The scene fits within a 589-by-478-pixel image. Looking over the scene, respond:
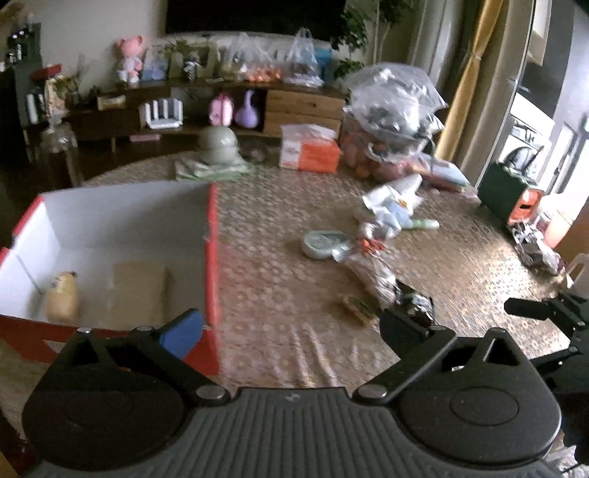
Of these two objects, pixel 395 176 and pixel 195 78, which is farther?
pixel 195 78

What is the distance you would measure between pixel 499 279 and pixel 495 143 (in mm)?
1462

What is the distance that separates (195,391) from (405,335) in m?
0.081

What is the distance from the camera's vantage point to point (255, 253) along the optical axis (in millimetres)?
406

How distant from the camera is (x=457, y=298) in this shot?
1.283ft

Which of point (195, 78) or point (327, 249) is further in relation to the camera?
point (195, 78)

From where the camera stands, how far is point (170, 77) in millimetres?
1551

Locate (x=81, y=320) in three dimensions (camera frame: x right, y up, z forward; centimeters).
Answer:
(-26.3, -9.4, 26.3)

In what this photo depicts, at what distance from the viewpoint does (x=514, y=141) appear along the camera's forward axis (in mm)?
1403

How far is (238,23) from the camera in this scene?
1.362 meters

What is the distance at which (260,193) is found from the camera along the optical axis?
529 mm

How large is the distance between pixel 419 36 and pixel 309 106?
92.5cm

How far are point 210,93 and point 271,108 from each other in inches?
21.10

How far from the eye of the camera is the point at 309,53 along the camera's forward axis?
149.9 cm

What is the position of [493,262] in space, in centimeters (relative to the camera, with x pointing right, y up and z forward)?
(43.4, -3.6, 48.1)

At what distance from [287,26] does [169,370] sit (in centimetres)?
198.6

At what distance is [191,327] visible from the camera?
118 mm

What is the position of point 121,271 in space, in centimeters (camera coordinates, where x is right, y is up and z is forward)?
(-21.8, -3.4, 30.3)

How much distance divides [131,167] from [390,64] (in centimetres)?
63.7

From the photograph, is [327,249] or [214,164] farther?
[214,164]

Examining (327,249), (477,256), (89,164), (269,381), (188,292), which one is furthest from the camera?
(89,164)

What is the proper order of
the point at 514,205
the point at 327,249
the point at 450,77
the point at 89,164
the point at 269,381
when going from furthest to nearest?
the point at 89,164
the point at 450,77
the point at 514,205
the point at 327,249
the point at 269,381

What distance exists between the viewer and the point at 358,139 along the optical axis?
23.89 inches
